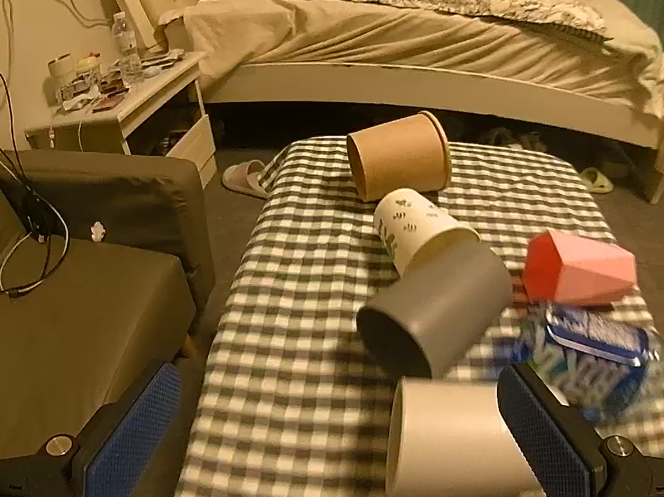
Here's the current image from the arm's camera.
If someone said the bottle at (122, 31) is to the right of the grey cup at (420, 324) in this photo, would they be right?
no

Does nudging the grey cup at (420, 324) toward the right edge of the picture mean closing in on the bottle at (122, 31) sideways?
no

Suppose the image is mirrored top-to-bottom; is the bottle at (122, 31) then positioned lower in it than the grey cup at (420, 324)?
yes

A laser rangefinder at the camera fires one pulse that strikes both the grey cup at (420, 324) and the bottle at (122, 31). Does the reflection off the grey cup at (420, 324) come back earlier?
yes

